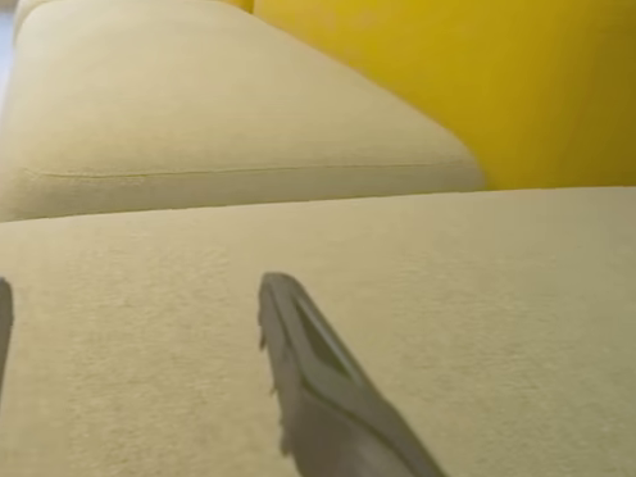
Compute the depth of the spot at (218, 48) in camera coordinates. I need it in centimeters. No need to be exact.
roughly 104cm

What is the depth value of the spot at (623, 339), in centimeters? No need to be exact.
roughly 39cm

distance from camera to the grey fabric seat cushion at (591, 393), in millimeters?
roughly 339mm

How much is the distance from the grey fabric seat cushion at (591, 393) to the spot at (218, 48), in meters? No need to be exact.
roughly 0.85m

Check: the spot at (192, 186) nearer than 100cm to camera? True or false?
true

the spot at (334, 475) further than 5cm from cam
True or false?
true

